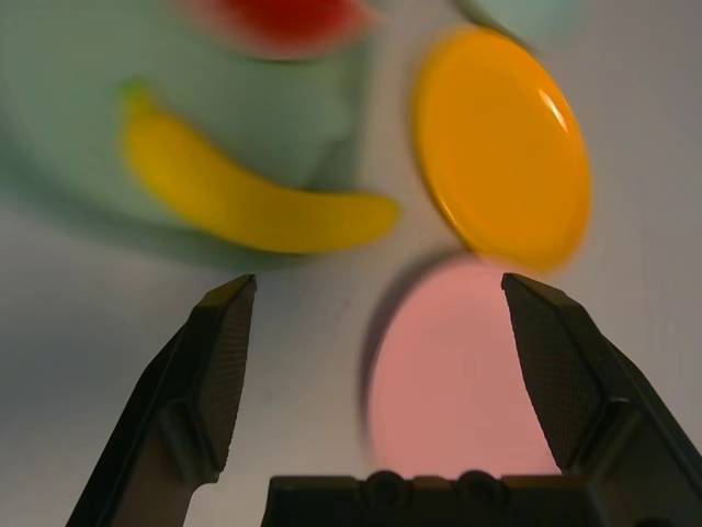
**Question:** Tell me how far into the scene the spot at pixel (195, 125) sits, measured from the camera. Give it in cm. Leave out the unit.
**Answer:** 22.6

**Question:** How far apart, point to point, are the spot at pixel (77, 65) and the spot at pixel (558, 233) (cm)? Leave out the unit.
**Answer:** 33.6

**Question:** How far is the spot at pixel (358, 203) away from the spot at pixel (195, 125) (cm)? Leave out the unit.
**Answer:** 9.9

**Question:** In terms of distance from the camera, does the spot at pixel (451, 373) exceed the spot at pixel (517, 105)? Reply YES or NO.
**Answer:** NO

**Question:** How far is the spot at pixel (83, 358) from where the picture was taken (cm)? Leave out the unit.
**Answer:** 18.8

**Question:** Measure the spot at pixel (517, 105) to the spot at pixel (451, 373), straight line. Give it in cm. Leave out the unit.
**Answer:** 22.1

